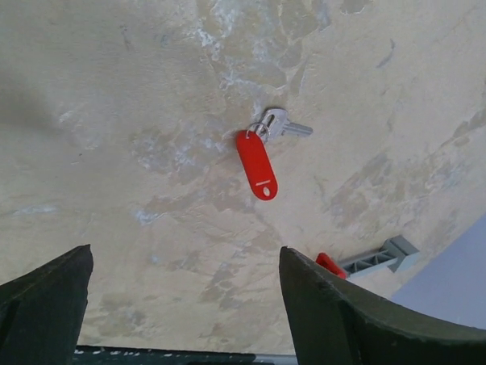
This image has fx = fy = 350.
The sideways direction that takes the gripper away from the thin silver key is left.
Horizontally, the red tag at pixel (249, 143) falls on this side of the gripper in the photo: right
